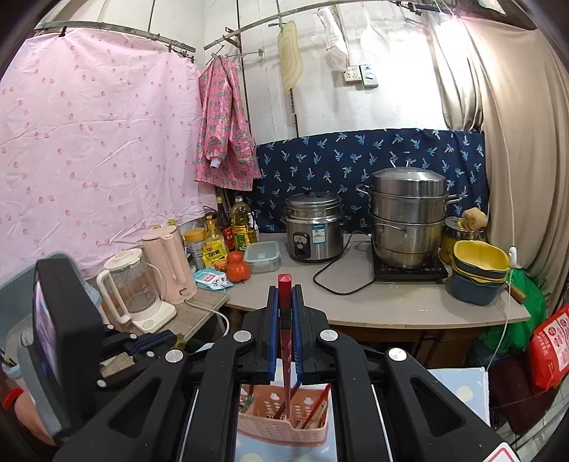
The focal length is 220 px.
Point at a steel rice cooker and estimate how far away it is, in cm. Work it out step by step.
Pixel: (313, 215)
Endpoints: (286, 226), (342, 226)
Size in the image = 342 - 286 = 56 px
Real size ≈ 22.4 cm
Distance from the camera = focal length × real size / size in the image = 220 × 22.4 / 56 = 88.0 cm
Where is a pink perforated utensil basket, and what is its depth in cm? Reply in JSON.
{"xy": [258, 424], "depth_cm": 24.8}
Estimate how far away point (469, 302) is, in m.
0.50
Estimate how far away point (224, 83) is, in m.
0.87
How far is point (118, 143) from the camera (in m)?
0.59
